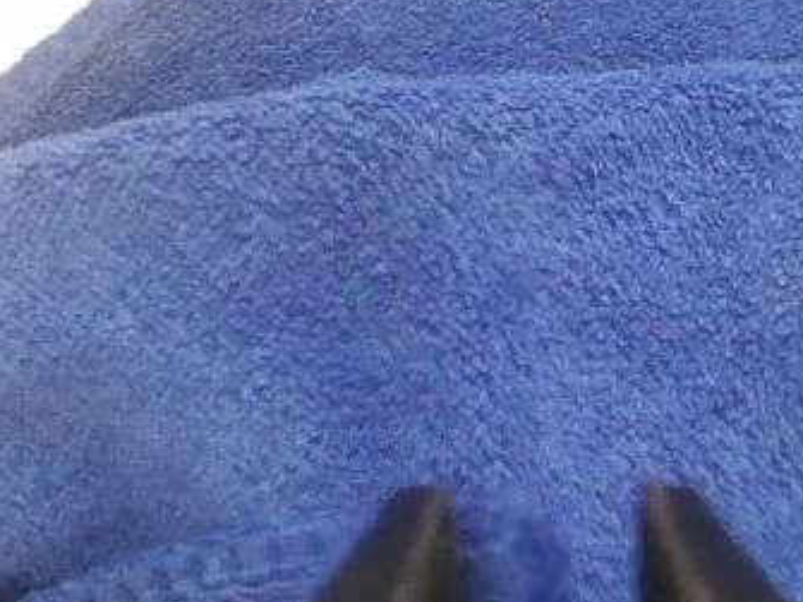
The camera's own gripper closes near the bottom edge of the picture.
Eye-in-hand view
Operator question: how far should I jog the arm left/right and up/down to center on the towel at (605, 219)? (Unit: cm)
Jog 0.7 centimetres right and 2.8 centimetres up.

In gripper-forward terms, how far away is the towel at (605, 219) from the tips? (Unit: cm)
Estimated 3.1 centimetres.

